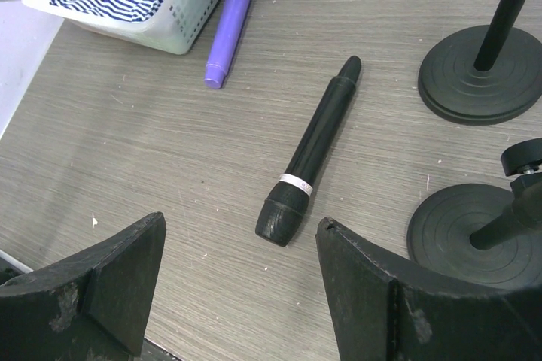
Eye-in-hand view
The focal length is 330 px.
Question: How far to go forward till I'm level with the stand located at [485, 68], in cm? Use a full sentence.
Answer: The forward offset of the stand located at [485, 68] from the gripper's fingertips along the approach axis is 20.6 centimetres.

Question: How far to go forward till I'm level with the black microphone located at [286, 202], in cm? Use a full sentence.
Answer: The forward offset of the black microphone located at [286, 202] from the gripper's fingertips along the approach axis is 11.5 centimetres.

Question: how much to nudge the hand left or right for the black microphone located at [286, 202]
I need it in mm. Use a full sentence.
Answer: For the fingers to line up with the black microphone located at [286, 202], the hand should shift 44 millimetres to the right.

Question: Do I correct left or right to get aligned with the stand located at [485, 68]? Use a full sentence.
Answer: The lateral correction needed for the stand located at [485, 68] is to the right.

